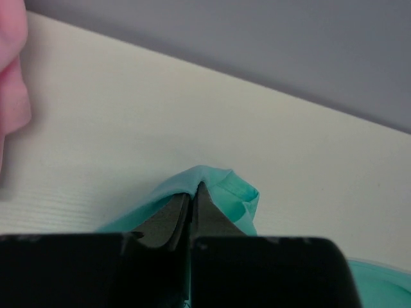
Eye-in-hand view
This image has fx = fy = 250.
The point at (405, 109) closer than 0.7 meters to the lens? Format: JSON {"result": true}
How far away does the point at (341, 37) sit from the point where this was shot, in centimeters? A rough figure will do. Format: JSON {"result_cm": 22}
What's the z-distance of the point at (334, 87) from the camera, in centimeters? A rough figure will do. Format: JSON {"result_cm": 30}
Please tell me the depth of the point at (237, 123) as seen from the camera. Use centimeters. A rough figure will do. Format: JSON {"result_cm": 28}
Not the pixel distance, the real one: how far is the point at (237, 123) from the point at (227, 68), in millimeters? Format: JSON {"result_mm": 66}
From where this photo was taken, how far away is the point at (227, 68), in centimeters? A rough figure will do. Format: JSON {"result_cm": 29}
